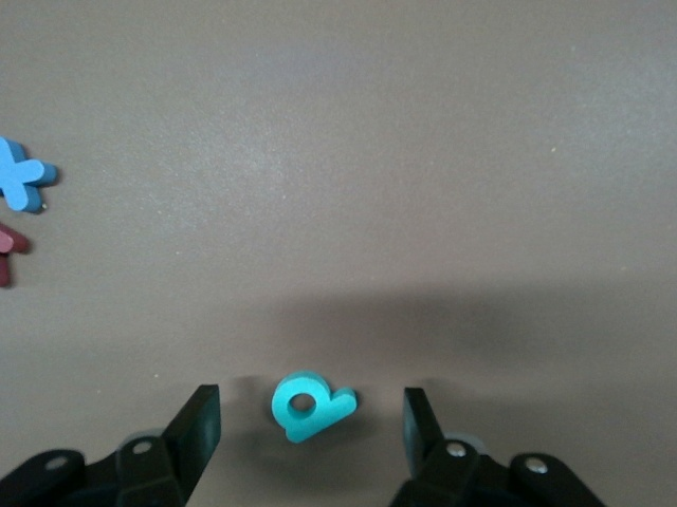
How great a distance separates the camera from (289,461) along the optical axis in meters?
0.173

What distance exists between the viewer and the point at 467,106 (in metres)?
0.168

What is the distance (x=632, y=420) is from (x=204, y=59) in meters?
0.234

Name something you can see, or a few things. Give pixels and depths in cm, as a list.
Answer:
- red letter [5, 242]: 16.8 cm

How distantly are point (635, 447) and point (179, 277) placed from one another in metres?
0.205

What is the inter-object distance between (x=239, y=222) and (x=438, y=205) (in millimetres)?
83

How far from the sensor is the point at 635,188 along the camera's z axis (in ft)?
0.550

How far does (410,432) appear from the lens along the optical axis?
0.135 m

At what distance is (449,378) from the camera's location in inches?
6.72

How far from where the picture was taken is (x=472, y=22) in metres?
0.167

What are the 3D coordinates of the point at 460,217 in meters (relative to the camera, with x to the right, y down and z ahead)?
(0.049, -0.016, 0.169)

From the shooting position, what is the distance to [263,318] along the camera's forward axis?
17.2 centimetres

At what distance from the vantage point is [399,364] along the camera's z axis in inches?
6.73

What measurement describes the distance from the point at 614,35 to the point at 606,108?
0.097 feet

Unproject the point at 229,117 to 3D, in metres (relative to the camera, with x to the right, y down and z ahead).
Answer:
(-0.047, -0.057, 0.170)
